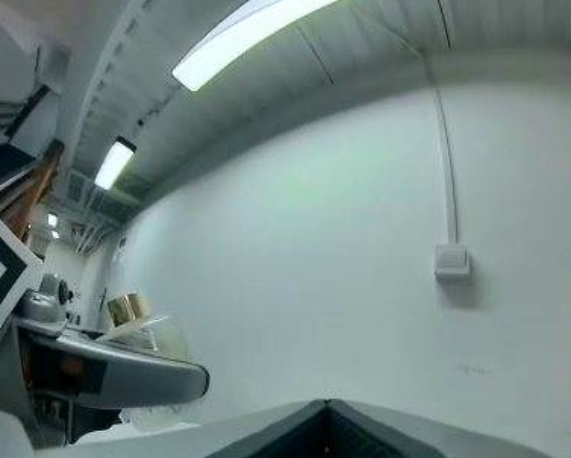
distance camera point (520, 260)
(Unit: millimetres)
377 millimetres
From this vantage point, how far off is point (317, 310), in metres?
0.664 metres
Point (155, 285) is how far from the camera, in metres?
1.527 metres
